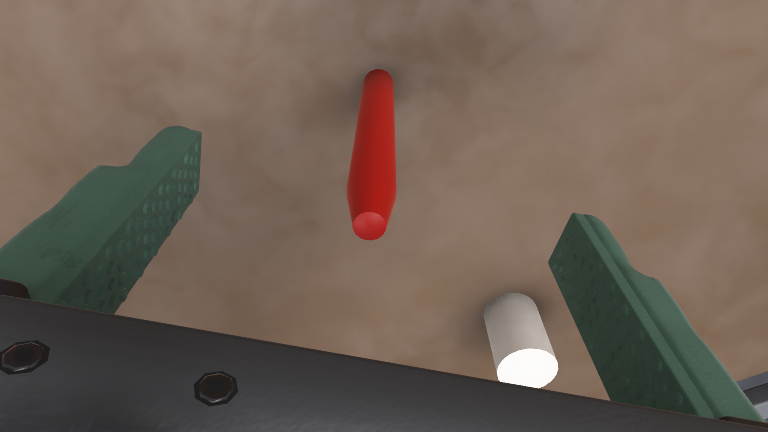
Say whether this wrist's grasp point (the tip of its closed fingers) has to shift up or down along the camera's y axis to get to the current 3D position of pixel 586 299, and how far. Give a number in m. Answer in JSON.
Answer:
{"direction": "down", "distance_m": 0.027}

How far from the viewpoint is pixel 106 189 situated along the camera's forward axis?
0.346ft

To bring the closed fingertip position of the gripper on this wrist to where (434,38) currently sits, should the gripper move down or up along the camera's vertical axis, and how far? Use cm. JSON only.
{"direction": "up", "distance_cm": 8.4}

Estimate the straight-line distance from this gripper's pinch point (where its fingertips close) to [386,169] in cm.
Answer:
1.3

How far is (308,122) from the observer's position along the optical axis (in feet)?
0.900

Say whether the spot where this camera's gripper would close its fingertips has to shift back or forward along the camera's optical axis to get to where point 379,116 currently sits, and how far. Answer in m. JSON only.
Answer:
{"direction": "forward", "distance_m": 0.046}

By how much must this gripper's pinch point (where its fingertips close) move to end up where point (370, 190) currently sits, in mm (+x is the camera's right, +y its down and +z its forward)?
(-5, -3, -5)

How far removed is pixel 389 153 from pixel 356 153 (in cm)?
1.1

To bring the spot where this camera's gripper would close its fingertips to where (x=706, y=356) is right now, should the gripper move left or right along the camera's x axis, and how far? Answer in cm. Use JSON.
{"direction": "right", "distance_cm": 6.6}

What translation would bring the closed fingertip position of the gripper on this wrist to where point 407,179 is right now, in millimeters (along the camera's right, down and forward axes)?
(13, -17, 139)

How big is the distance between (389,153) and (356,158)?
12 mm

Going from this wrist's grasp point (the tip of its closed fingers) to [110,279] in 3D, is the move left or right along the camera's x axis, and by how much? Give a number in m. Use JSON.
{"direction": "left", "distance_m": 0.055}

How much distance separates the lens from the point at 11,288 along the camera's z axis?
7.4cm

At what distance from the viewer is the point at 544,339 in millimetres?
302

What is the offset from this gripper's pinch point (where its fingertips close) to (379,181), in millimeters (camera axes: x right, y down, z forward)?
(-2, -6, 0)

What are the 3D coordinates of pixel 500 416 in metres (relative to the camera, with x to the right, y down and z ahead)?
(0.015, 0.025, 0.063)

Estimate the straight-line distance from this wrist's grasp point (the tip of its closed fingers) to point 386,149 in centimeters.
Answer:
2.8

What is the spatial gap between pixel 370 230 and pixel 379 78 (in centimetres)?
12.5

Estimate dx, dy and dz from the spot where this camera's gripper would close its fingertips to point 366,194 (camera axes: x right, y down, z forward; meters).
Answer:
(-0.006, -0.002, -0.006)

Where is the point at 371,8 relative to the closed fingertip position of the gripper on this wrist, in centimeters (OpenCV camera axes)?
(-0.7, -9.6, 9.2)
